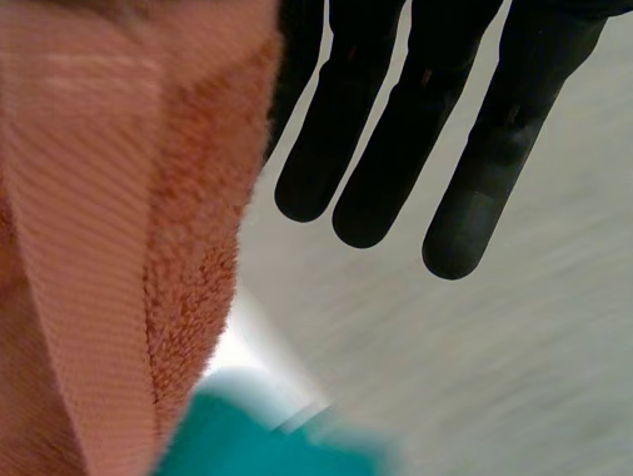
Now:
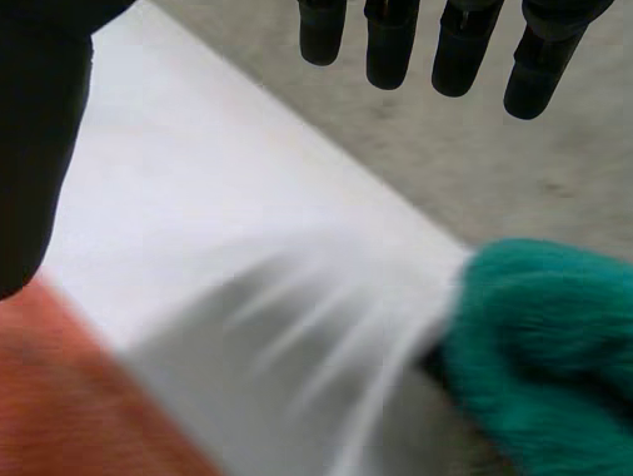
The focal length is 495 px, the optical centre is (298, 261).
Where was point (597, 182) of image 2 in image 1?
[359, 315]
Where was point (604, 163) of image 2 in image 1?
[366, 301]
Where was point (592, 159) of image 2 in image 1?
[358, 296]
